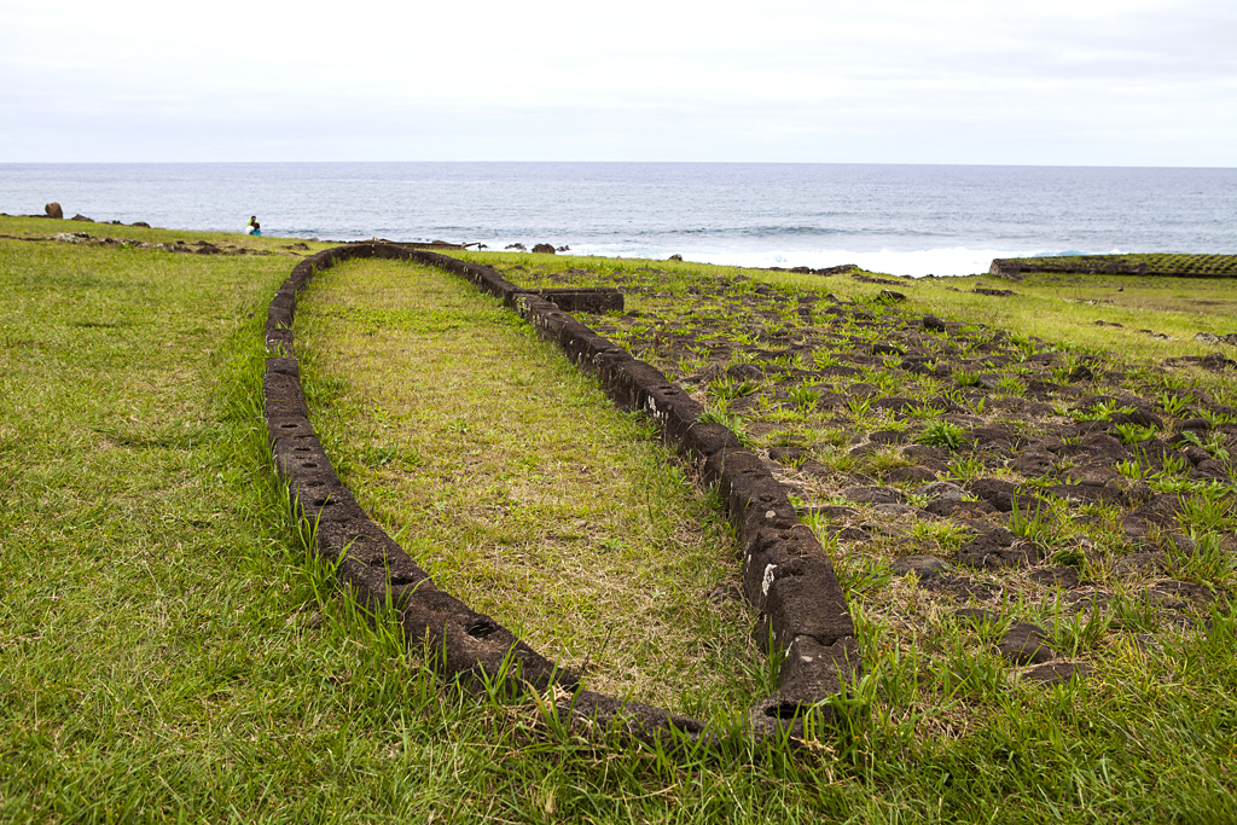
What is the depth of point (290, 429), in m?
4.203
